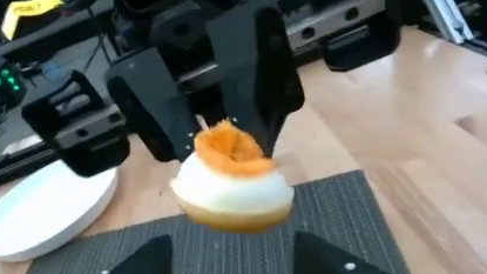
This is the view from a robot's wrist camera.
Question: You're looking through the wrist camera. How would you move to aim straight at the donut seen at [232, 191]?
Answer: 0.000 m right; 0.017 m up

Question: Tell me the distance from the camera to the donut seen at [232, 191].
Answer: 0.103 m

